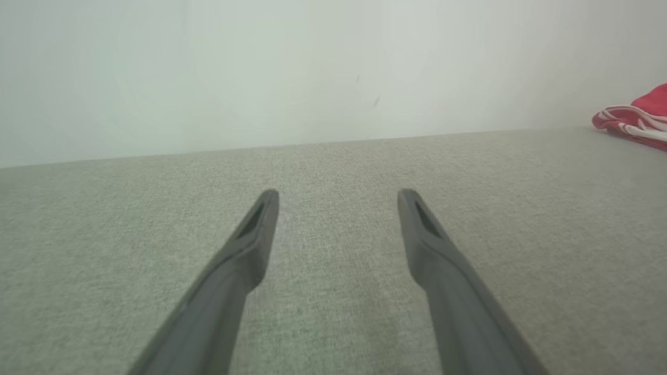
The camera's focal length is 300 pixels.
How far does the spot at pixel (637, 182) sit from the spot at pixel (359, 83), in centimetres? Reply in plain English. A straight line from the spot at pixel (359, 83) to the spot at pixel (637, 182) would be 35.4 centimetres long.
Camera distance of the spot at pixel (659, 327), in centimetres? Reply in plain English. Measured from the camera, the spot at pixel (659, 327) is 12.3 centimetres away.
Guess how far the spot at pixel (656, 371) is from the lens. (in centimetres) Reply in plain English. The spot at pixel (656, 371) is at a depth of 10.8 centimetres.
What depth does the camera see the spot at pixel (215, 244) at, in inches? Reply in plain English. In this image, the depth of the spot at pixel (215, 244) is roughly 6.4 inches.
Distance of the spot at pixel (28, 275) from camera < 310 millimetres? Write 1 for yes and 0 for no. 1
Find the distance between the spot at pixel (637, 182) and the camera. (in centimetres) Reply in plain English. Looking through the camera, the spot at pixel (637, 182) is about 24.1 centimetres away.
